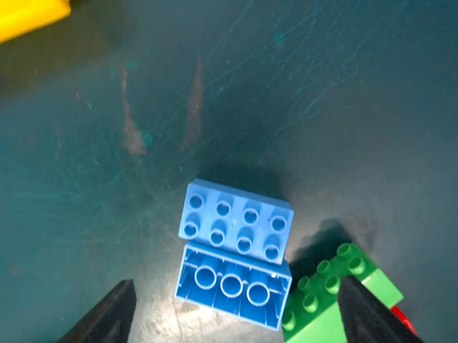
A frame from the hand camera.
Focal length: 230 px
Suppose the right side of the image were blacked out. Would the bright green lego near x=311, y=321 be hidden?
yes

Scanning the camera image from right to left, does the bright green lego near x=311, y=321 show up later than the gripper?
no

